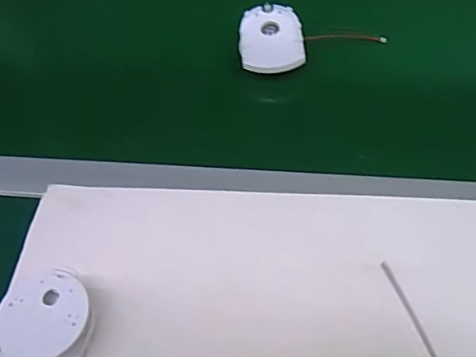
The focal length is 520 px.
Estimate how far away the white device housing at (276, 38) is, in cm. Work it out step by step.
Edge pixels: (271, 4), (271, 75)
Actual span ≈ 7.2 cm
Span in the image = 75 - 4 = 71 px
Depth = focal length * actual span / span in the image = 520 * 7.2 / 71 = 52.7 cm
